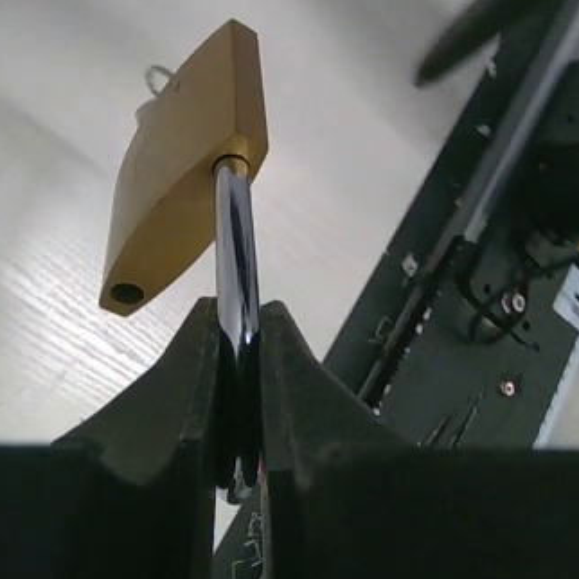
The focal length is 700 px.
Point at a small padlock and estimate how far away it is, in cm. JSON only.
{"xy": [205, 121], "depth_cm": 15.7}
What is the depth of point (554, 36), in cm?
49.5
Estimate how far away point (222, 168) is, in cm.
14.7
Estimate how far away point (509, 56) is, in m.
0.479
